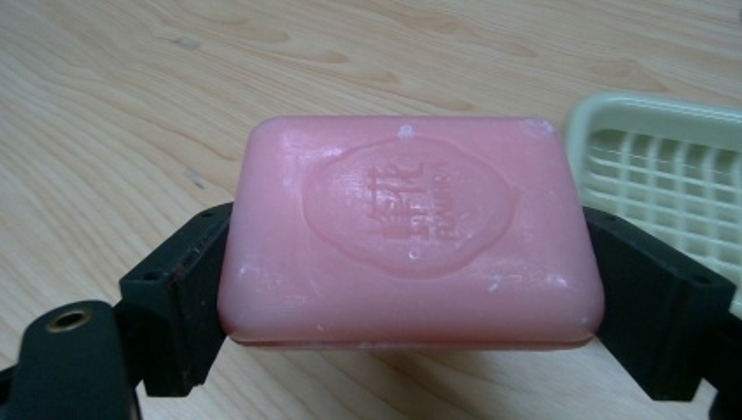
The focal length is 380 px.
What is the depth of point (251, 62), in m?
0.240
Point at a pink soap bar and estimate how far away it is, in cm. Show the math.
Pixel: (408, 244)
Edge pixels: (230, 232), (587, 232)
Apparent size = 587 - 230 = 357 px
Real size ≈ 7.1 cm
Depth = focal length × real size / apparent size = 380 × 7.1 / 357 = 7.6 cm
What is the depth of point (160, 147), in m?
0.206
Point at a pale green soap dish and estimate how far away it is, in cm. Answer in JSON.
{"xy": [653, 146], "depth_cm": 15.3}
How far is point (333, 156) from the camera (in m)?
0.081
